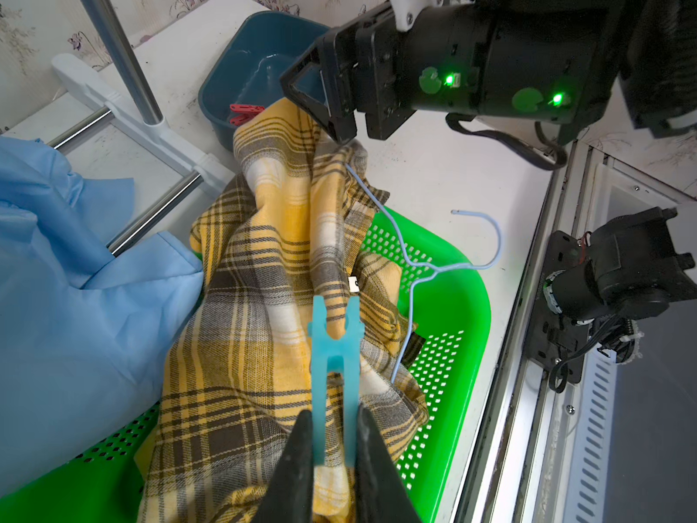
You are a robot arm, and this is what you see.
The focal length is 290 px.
how far away is the spot at (x=291, y=220) from the camera in this shot
Measure in mm.
Answer: 254 mm
how far away is the spot at (x=77, y=376) from the camera in this shot
Measure in mm.
Answer: 156 mm
how far away is the spot at (x=649, y=365) from the camera in this shot
Measure in mm.
Answer: 404 mm
how far away is the spot at (x=146, y=452) from the camera in this shot
Measure in mm.
Answer: 247 mm
how far away is the spot at (x=80, y=111) from the camera in this shot
Measure in mm.
Answer: 403 mm
how far away is the spot at (x=676, y=167) from the camera in this shot
Measure in mm.
Answer: 525 mm
In this picture, how far from the camera is the spot at (x=229, y=198), in mm?
Answer: 253 mm
